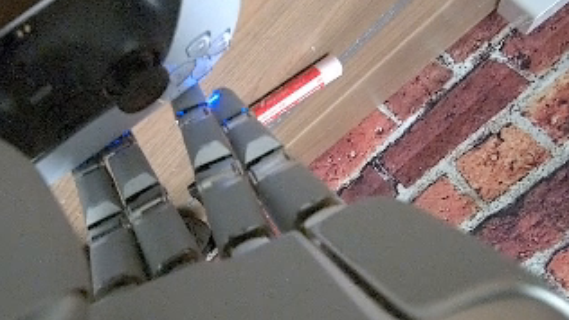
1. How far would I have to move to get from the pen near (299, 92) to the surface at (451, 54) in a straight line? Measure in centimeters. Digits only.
35.4
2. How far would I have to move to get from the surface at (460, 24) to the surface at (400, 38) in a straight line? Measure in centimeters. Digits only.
13.3
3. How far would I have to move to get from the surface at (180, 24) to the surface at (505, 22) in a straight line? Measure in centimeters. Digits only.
58.2
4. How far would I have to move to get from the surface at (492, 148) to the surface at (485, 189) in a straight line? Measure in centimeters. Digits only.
4.9
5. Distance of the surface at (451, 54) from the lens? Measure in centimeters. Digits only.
62.3
